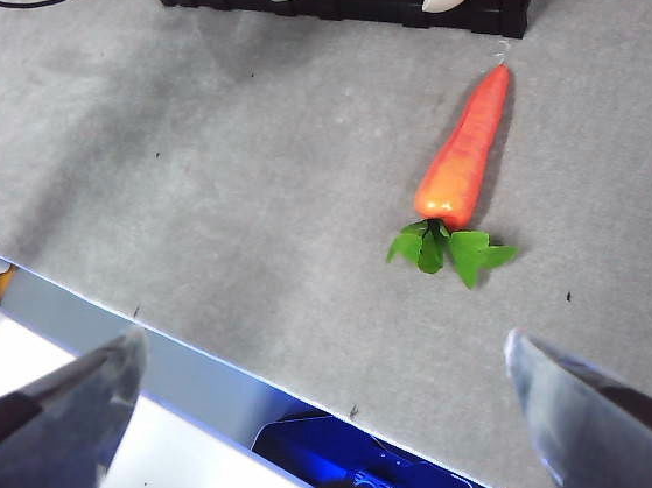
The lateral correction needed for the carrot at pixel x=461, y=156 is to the right.
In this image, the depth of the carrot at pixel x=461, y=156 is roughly 371 mm.
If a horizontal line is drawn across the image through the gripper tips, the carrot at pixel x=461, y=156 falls above it.
